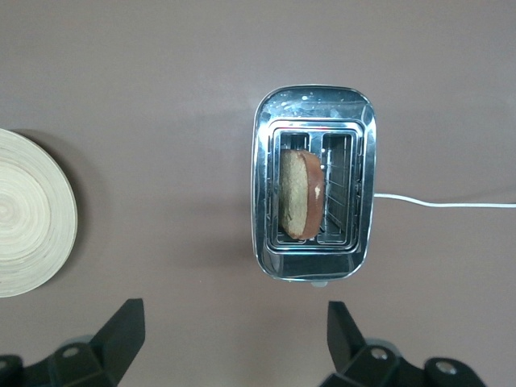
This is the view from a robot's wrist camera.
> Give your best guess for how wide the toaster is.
It's about 15.2 centimeters across.
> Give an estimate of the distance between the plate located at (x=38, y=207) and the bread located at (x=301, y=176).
Around 49.9 centimeters.
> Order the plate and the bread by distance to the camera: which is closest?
The bread is closer.
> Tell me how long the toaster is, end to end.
It measures roughly 24.5 centimeters.
